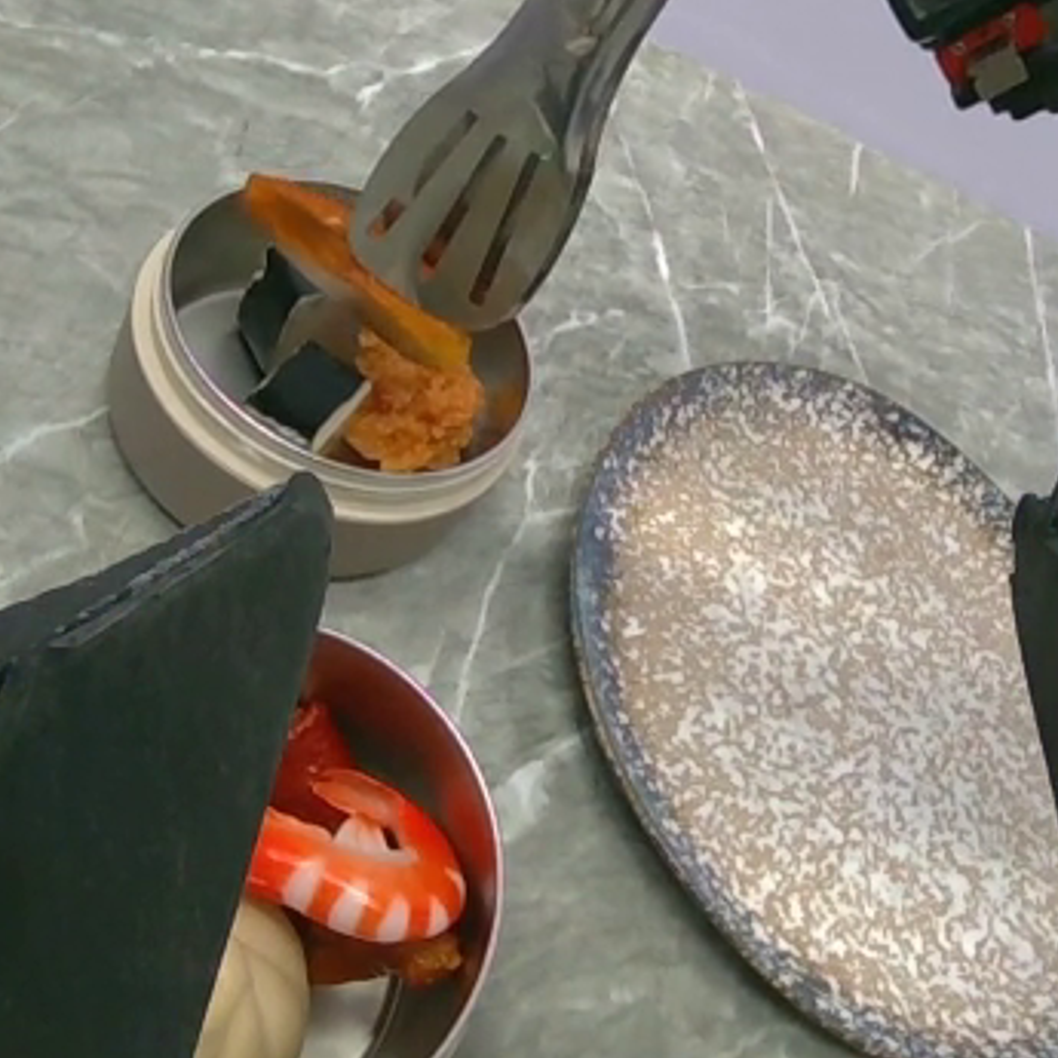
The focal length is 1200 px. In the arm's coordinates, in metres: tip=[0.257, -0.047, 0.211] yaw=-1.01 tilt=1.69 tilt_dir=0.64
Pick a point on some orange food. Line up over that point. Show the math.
Orange food: at (305, 219)
Going straight down, the gripper lands at: (181, 1011)
Offset right in the picture ≈ -0.047 m (measured in the arm's xy plane; from this camera angle, the point appears right of the landing spot)
Offset up in the picture ≈ 0.171 m
Picture right, in the arm's axes = (cos(yaw), sin(yaw)) = (cos(-1.01), sin(-1.01)) = (0.532, -0.847)
Picture up, in the arm's axes = (-sin(yaw), cos(yaw)) = (0.847, 0.532)
Move = offset right × picture right + offset up × picture up = -0.047 × (0.532, -0.847) + 0.171 × (0.847, 0.532) = (0.120, 0.131) m
New position = tip + move = (0.257, -0.047) + (0.120, 0.131) = (0.377, 0.084) m
Distance to move = √(0.120² + 0.131²) = 0.178 m
Lined up before the move (within 0.02 m)? 0.178 ≥ 0.02, so no
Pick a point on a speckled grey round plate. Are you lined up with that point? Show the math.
Speckled grey round plate: at (795, 639)
Going straight down, the gripper lands at: (181, 1011)
Offset right in the picture ≈ 0.166 m
Offset up in the picture ≈ 0.158 m
Picture right, in the arm's axes = (cos(yaw), sin(yaw)) = (cos(-1.01), sin(-1.01)) = (0.532, -0.847)
Picture up, in the arm's axes = (-sin(yaw), cos(yaw)) = (0.847, 0.532)
Move = offset right × picture right + offset up × picture up = 0.166 × (0.532, -0.847) + 0.158 × (0.847, 0.532) = (0.222, -0.057) m
New position = tip + move = (0.257, -0.047) + (0.222, -0.057) = (0.479, -0.104) m
Distance to move = √(0.222² + (-0.057)²) = 0.229 m
Lined up (within 0.02 m)? 0.229 ≥ 0.02, so no
